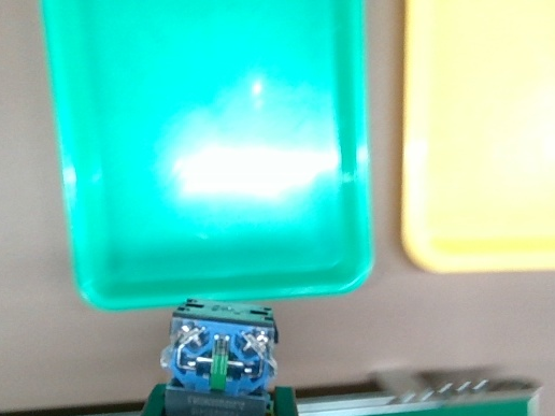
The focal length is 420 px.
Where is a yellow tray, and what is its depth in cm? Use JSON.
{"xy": [510, 140], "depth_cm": 36.4}
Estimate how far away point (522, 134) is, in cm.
36.4
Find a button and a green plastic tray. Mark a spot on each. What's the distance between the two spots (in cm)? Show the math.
Button: at (219, 371), depth ≈ 13.8 cm
Green plastic tray: at (102, 161), depth ≈ 36.2 cm
Gap in the image plane ≈ 17.2 cm
Depth gap = 36.2 − 13.8 = 22.4 cm
Total distance = √(gap in the image plane² + depth gap²) = √(17.2² + 22.4²) = 28.2 cm
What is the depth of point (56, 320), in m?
0.381
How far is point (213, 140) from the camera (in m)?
0.361
